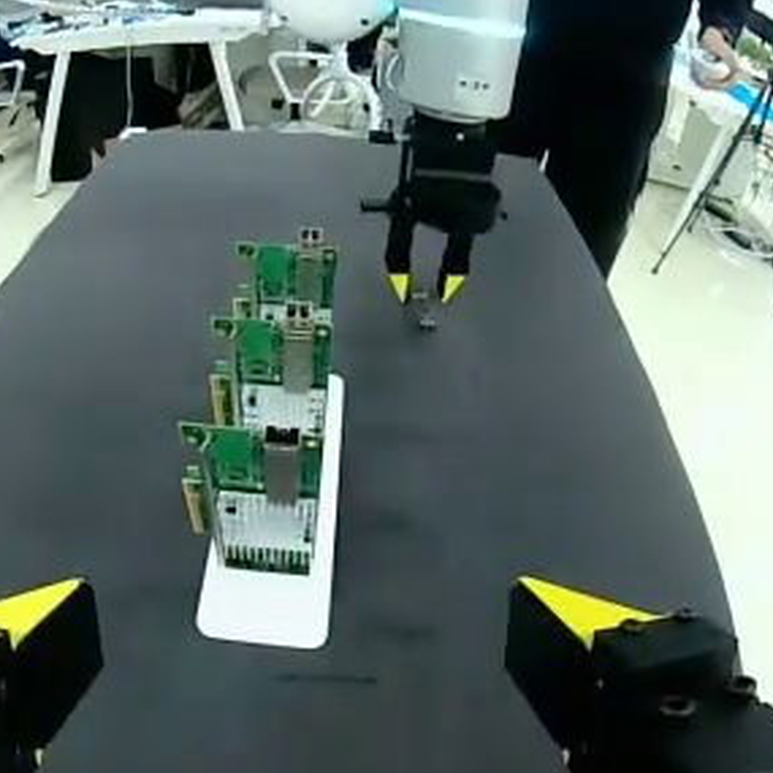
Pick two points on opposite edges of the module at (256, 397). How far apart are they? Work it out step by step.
Physical size ≈ 19.4 cm
Edge pixels: (242, 567), (270, 245)
Apparent size = sqrt((270 - 242)^2 + (567 - 245)^2) = 323 px
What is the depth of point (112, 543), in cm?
36.2
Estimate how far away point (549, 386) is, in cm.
47.6
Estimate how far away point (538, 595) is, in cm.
10.0
